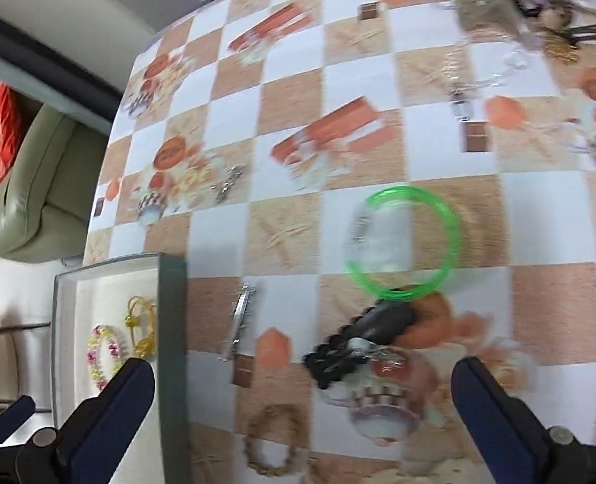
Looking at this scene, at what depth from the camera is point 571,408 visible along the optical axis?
0.499ft

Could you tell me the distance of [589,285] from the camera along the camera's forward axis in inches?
6.56

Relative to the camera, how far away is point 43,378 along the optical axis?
140.0 cm

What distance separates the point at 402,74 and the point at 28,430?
238.3cm

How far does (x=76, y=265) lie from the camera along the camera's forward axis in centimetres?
140.7

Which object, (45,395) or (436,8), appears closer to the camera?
(436,8)

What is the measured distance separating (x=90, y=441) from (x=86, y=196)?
1.181 metres

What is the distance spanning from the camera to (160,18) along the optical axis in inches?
30.74

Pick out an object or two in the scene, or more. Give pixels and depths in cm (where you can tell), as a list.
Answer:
- small silver clip [228,185]: 31.5 cm
- silver hair clip [242,323]: 27.2 cm
- green bangle [403,242]
- earring [357,346]: 21.7 cm
- pink-and-yellow bead bracelet [105,354]
- checkered tablecloth [569,271]: 17.6 cm

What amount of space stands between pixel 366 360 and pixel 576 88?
0.266 meters

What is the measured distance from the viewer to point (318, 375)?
22.1cm

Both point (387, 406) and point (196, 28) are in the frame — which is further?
point (196, 28)

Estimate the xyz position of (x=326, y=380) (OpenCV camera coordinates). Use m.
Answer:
(0.018, 0.091, 0.220)

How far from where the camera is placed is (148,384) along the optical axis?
0.097 m

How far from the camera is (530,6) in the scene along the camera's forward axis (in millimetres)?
206

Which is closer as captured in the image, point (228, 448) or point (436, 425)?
point (436, 425)

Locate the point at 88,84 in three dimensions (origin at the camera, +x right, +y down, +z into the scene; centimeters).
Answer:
(-63.2, -48.6, 85.5)

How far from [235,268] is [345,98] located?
0.559 ft
